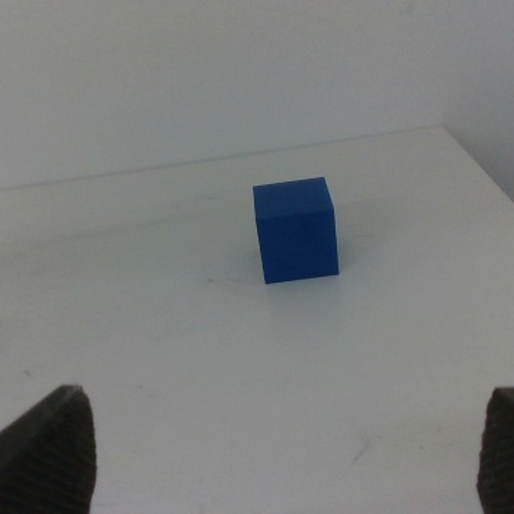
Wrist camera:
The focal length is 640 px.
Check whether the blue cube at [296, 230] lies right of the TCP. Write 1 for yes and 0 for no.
1
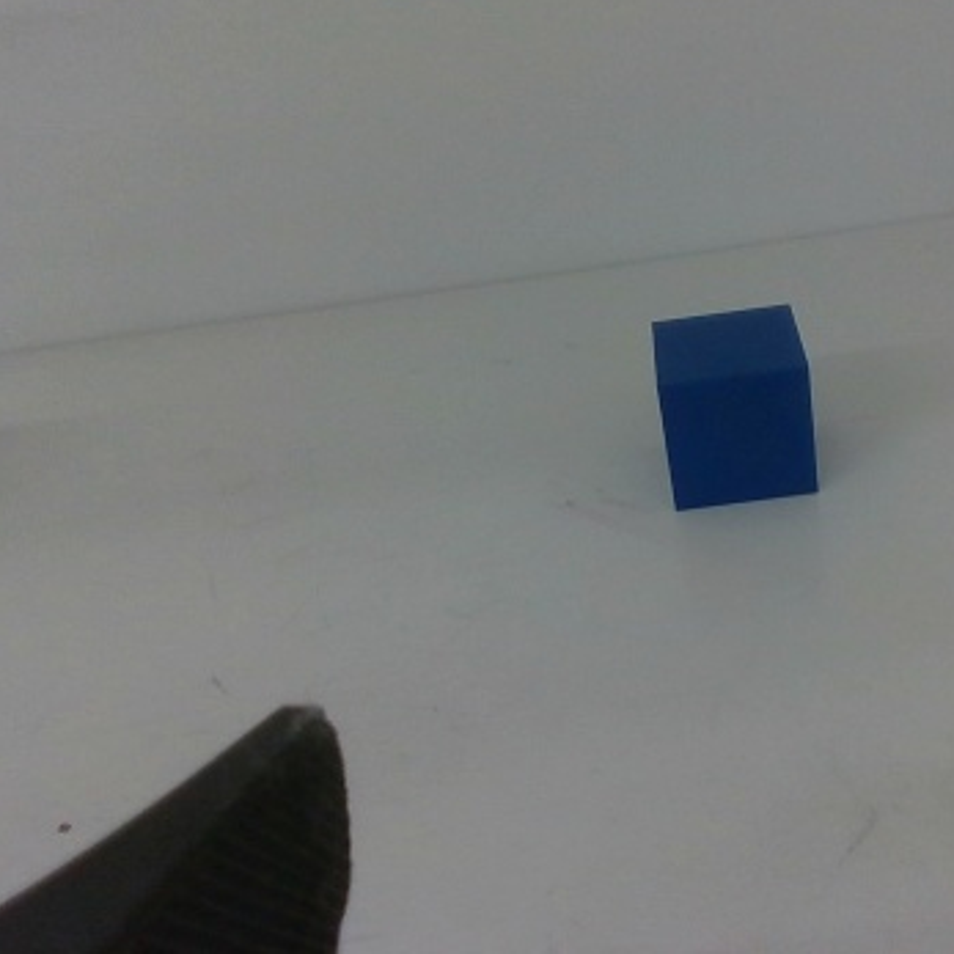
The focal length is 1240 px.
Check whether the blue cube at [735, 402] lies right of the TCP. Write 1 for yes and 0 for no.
1
